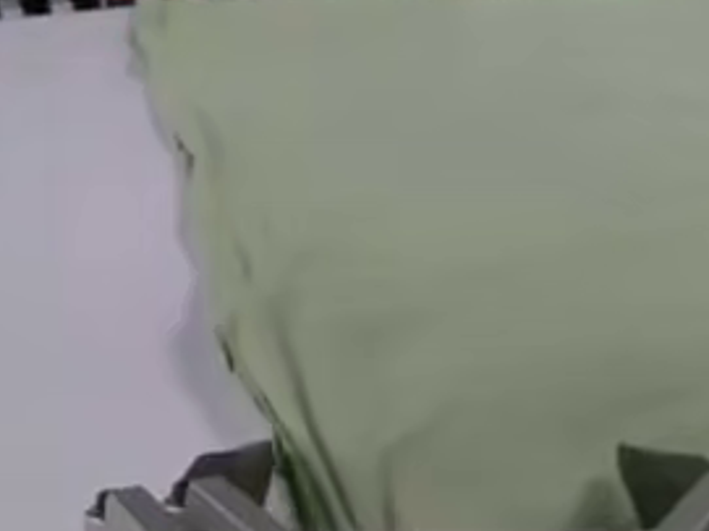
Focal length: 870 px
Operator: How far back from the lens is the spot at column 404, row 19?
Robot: about 55.0 cm
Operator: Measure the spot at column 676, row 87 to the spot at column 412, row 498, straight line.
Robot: about 31.3 cm
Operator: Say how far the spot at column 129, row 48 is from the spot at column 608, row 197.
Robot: about 30.1 cm
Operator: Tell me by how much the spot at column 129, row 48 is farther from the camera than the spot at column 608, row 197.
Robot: about 15.4 cm
